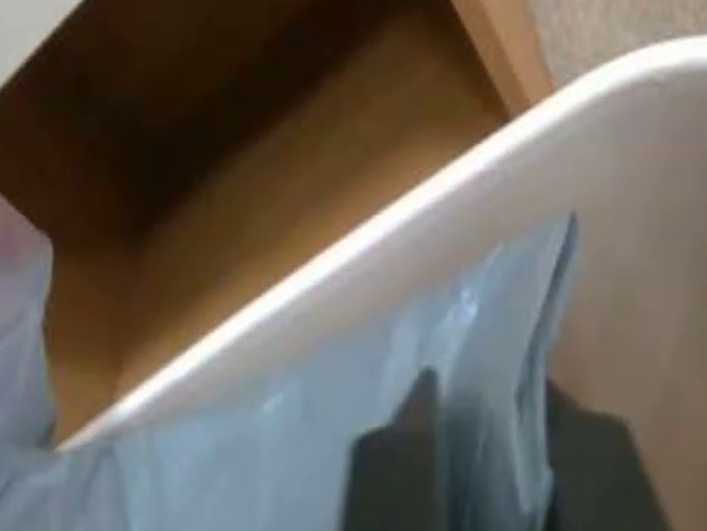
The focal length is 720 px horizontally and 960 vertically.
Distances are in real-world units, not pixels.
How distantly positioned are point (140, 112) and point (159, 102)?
0.022 m

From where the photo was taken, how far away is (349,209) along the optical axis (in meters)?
0.540

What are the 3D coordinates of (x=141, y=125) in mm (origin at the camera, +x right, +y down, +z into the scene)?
(-218, -107, 785)

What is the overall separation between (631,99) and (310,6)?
0.557 m

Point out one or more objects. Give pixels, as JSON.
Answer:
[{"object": "garbage bag", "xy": [162, 475]}]

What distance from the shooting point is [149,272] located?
67.5 cm

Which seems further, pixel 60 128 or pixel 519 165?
pixel 60 128

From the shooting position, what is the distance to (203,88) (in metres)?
0.773

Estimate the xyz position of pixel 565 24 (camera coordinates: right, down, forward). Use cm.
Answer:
(17.6, -14.9, 59.0)

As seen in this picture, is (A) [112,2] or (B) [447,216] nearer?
(B) [447,216]

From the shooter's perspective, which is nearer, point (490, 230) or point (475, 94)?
point (490, 230)

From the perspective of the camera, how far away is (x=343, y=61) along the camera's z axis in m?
0.638

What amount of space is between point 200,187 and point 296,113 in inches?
4.34

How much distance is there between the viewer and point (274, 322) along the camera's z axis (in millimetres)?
224

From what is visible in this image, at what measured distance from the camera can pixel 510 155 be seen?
20.0cm

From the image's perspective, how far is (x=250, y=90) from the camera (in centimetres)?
71.2

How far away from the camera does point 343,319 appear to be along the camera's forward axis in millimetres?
224

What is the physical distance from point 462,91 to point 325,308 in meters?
0.329
